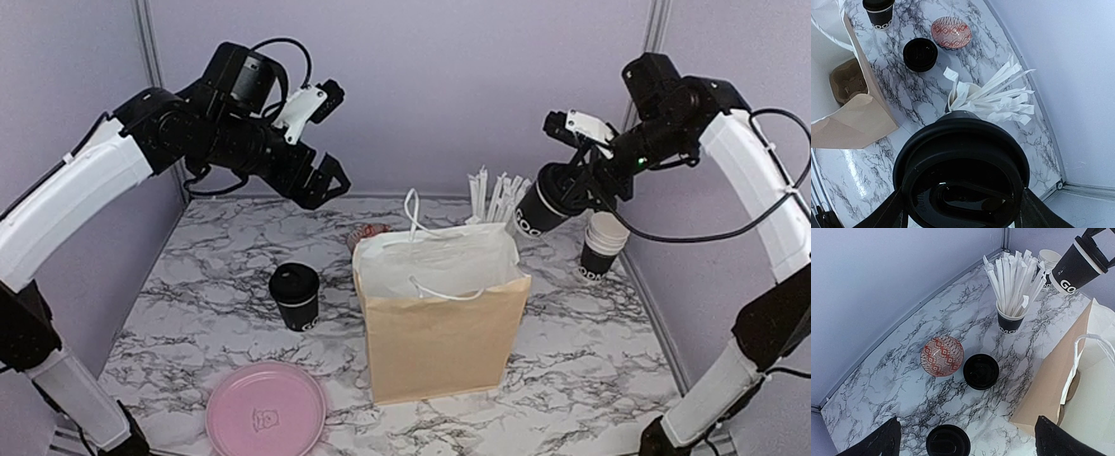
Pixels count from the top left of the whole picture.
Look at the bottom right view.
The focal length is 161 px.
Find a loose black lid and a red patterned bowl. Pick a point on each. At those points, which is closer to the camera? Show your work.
Loose black lid: at (981, 371), depth ≈ 41.0 cm
Red patterned bowl: at (942, 356), depth ≈ 46.5 cm
Depths: 41.0 < 46.5
Closer: loose black lid
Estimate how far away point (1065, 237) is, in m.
0.468
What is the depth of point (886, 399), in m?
0.432
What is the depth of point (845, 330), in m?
0.418
